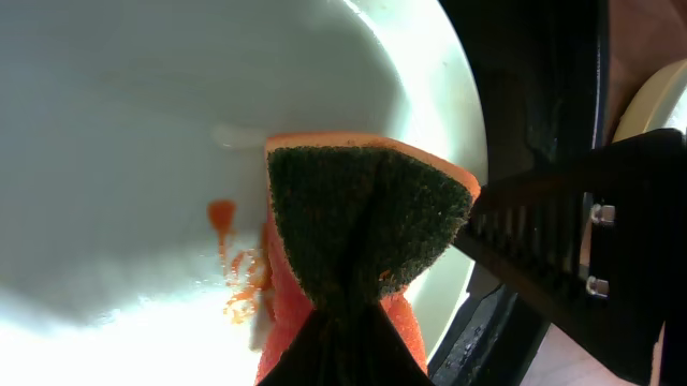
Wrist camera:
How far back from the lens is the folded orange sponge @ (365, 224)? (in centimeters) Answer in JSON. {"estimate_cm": 8.6}
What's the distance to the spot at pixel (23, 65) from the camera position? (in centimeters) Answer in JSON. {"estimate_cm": 7.7}
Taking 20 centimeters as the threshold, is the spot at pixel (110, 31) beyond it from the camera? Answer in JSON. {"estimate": false}
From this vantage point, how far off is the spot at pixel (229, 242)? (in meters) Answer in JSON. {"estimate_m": 0.114}
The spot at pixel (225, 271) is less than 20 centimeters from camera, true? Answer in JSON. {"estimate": true}
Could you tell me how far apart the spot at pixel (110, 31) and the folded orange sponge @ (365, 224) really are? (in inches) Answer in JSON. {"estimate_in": 3.1}
